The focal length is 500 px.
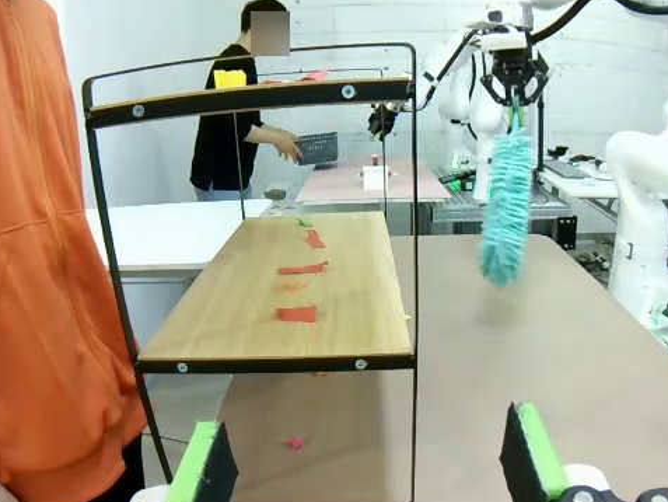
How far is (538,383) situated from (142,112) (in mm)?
503

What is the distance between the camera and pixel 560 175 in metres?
2.21

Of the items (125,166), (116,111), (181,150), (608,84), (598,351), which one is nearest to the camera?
(116,111)

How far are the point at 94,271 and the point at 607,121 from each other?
152.56 inches

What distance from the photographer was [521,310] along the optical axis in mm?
742

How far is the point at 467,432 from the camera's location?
47.9cm

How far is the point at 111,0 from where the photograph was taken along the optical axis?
1990 millimetres

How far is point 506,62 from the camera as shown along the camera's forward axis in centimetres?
79.9

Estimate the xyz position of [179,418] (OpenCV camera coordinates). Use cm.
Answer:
(-62.8, 67.0, 190.4)

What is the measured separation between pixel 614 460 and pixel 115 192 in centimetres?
219.3

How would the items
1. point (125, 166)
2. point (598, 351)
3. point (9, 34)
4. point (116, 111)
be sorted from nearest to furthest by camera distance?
point (116, 111) < point (9, 34) < point (598, 351) < point (125, 166)

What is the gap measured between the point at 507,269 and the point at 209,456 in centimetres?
61.3

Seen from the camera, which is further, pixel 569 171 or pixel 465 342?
pixel 569 171

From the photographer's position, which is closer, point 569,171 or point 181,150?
point 569,171

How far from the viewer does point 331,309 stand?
40.7 centimetres

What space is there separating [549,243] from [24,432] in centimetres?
103.7

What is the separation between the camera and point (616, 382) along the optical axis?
21.00 inches

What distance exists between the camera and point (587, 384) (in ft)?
1.75

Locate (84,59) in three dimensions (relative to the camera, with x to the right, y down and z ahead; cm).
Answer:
(-101.8, -80.2, 181.4)

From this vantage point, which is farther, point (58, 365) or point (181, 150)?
point (181, 150)

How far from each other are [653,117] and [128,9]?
12.269 feet

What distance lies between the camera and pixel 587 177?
7.186ft

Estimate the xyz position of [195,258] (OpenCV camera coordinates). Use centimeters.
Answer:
(-30.6, 1.4, 108.6)
